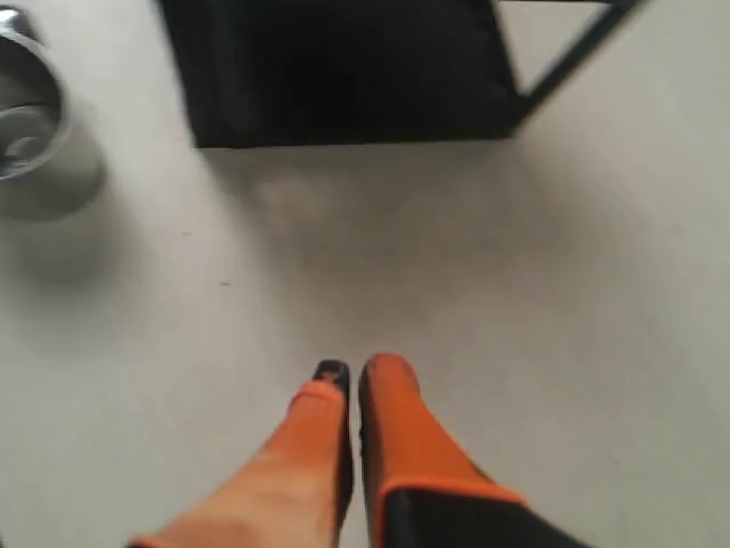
Q: Tell me how far into the scene the mug @ column 31, row 126 sits, measured from the camera.
A) 24.0 centimeters
B) 34.2 centimeters
A: B
Q: Estimate how far from the lens pixel column 313, row 67 is.
A) 38.3 centimeters
B) 73.0 centimeters
C) 20.1 centimeters
D) 139.2 centimeters
A: A
Q: Let me know how far beyond pixel column 86, row 260 pixel column 651, row 353 sits along the viewing direction.
A) 6.3 centimeters
B) 11.5 centimeters
A: A
